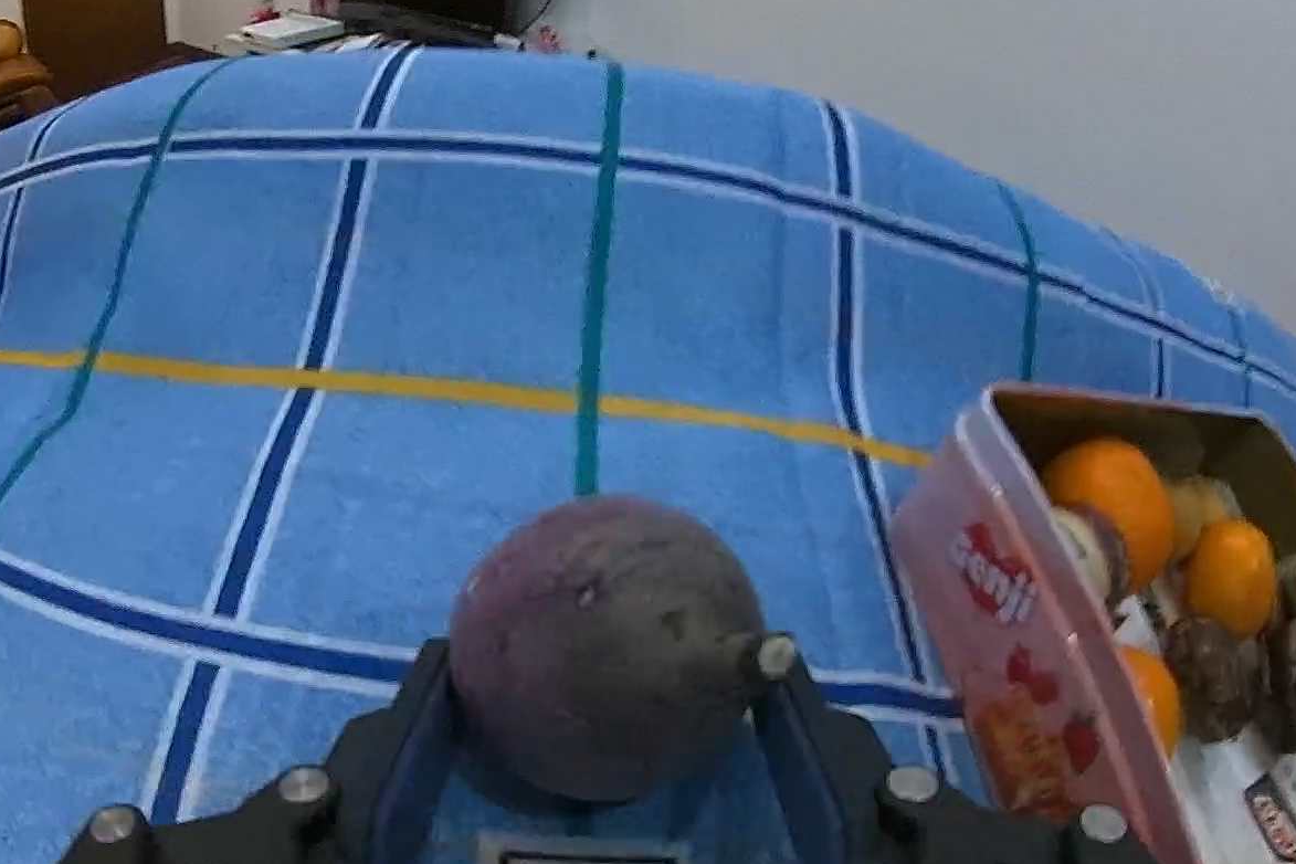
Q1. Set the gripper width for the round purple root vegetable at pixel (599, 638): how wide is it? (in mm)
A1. 49

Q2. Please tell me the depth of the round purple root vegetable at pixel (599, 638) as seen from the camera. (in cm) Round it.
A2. 9

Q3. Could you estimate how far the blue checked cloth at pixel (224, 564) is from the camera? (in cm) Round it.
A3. 13

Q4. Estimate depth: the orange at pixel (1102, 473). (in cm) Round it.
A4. 15

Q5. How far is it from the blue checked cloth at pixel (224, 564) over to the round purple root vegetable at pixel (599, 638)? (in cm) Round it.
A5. 9

